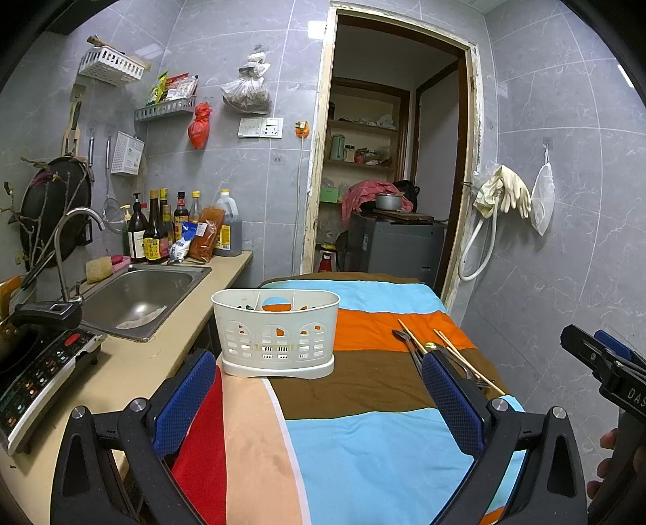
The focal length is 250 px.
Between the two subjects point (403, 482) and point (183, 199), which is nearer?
point (403, 482)

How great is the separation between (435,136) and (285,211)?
1377 millimetres

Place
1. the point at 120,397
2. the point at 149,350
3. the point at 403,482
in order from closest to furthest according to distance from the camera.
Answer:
the point at 403,482 → the point at 120,397 → the point at 149,350

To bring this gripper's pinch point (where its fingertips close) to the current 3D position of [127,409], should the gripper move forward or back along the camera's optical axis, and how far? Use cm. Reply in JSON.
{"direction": "back", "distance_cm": 7.2}

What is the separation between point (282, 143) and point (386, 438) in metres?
0.946

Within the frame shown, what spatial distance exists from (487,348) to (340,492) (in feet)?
3.431

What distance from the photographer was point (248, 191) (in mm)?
892

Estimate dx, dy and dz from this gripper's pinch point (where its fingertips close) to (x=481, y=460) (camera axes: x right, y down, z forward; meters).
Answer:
(0.044, 0.013, -0.088)

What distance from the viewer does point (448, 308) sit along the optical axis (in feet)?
3.718

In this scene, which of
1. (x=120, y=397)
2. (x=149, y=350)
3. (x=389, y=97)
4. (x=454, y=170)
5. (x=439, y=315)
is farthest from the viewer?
(x=389, y=97)

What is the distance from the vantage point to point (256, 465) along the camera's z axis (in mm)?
212

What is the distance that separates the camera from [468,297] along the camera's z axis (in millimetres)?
1098

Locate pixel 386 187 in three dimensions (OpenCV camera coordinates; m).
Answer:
(0.542, -0.749, 1.840)

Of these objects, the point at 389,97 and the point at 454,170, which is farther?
the point at 389,97

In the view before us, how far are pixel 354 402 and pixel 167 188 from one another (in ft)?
3.385

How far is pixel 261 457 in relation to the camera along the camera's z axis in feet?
0.735

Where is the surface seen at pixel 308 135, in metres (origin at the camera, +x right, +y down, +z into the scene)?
(-0.040, -0.554, 0.826)

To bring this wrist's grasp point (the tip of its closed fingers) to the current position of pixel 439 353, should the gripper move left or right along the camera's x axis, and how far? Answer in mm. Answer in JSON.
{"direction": "right", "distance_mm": 54}

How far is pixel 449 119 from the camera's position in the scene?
4.030 ft

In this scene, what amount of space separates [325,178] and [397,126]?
2.806 feet

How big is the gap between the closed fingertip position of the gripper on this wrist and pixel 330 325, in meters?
0.228

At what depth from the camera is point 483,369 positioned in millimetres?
396

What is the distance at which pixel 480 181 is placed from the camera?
0.825 m

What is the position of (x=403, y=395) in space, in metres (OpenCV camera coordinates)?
(0.128, 0.174, 0.336)

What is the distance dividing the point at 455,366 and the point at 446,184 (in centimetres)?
138.7

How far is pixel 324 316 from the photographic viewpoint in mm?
340

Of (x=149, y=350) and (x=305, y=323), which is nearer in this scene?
(x=305, y=323)
